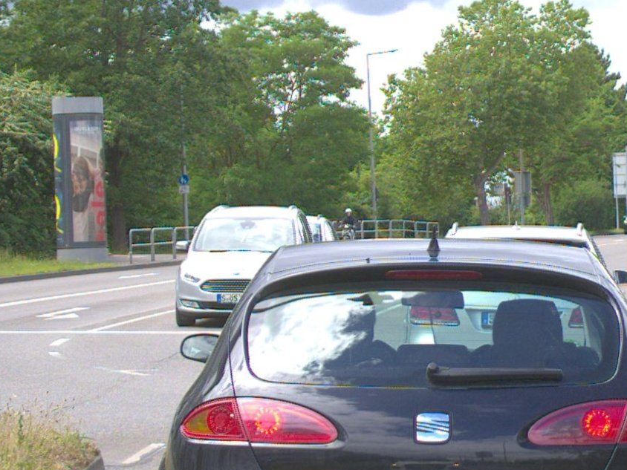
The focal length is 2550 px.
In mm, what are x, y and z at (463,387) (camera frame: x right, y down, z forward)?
(460, 467, 7821)

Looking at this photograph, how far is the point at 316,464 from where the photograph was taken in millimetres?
7242

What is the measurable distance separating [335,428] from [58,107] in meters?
70.9

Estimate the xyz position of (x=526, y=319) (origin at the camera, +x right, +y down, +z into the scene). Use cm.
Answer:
(74, 29, 880)

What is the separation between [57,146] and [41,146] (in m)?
1.60

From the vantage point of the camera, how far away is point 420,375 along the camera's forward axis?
7639 mm

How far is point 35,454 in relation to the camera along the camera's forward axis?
1342cm

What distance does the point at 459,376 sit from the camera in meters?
7.75

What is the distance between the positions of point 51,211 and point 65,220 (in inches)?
43.3

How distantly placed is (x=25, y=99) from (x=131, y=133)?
3.52m

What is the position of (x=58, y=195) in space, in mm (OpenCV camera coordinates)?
(-7841, -1214, 78812)

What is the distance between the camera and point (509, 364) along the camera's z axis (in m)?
8.77

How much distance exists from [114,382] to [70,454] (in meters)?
10.2

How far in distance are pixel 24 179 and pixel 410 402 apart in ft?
231

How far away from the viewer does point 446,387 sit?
25.2ft

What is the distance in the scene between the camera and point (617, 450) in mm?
7332

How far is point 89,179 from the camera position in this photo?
73.0 m

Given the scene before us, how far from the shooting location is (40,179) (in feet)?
254
